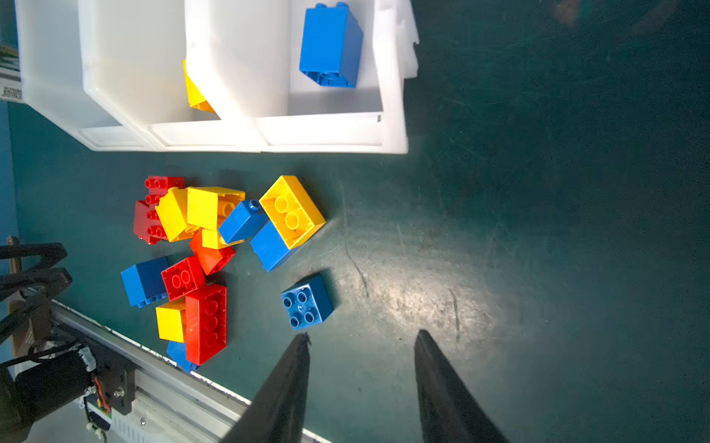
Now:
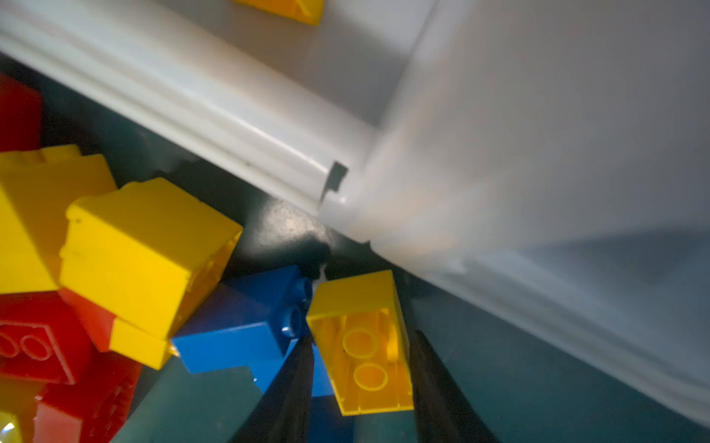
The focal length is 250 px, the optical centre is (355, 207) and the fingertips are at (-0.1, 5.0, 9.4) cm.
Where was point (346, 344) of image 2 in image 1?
[277, 207]
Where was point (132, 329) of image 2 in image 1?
[207, 231]
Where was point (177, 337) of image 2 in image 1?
[219, 226]
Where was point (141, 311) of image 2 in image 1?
[208, 220]
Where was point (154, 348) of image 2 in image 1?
[214, 237]
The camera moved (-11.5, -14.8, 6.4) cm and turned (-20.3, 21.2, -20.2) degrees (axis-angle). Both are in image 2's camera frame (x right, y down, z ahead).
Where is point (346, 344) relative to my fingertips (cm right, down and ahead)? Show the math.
In image 1: (277, 207)
Lens distortion: small
Without the rotation = (277, 207) rotated by (20.3, -21.2, 20.2) degrees = (168, 47)
Parallax in y = 47 - 344 = -297 px
Pixels from centre = 47 - 207 = -160 px
Depth = (focal length * move down - pixels from centre * move ahead) / parallax = (250 * (-14.8) - (-160) * 6.4) / (-297) = (-3700 - (-1024)) / (-297) = -2676 / (-297) = 9.0 cm
Right of the camera ≈ -0.3 cm
Down from the camera ≈ 4.7 cm
From the fingertips = (right, down, depth) - fingertips = (-0.3, 4.7, 9.0) - (-0.1, 5.0, 9.4) = (-0.2, -0.3, -0.4) cm
Would closing now pinch that exact spot? yes
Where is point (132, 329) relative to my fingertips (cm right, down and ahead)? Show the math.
In image 1: (207, 231)
Lens distortion: small
Without the rotation = (207, 231) rotated by (20.3, -21.2, 20.2) degrees = (35, 29)
Parallax in y = 29 - 329 = -300 px
Pixels from centre = 29 - 207 = -178 px
Depth = (focal length * move down - pixels from centre * move ahead) / parallax = (250 * (-14.8) - (-178) * 6.4) / (-300) = (-3700 - (-1139.2)) / (-300) = -2560.8 / (-300) = 8.5 cm
Right of the camera ≈ -7.6 cm
Down from the camera ≈ 3.9 cm
From the fingertips = (right, down, depth) - fingertips = (-7.6, 3.9, 8.5) - (-0.1, 5.0, 9.4) = (-7.5, -1.1, -0.9) cm
Would closing now pinch that exact spot? no
